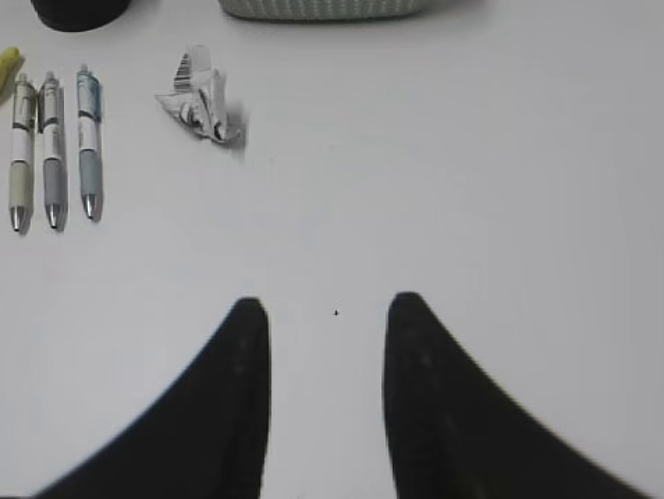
**Question:** Looking at this frame, how far are the fingertips from the pens at (x=54, y=151)? In centimeters, please. Roughly is fine.
**Answer:** 38 cm.

